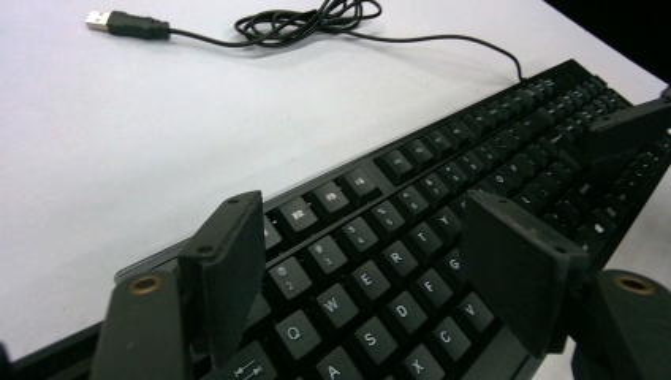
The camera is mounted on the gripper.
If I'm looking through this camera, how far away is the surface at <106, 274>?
About 5.3 inches.
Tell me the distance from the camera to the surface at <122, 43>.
About 8.3 inches.
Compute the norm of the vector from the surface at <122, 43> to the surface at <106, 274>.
About 6.0 inches.
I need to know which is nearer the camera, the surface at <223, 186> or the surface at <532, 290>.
The surface at <532, 290>.
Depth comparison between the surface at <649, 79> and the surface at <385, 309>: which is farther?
The surface at <649, 79>.
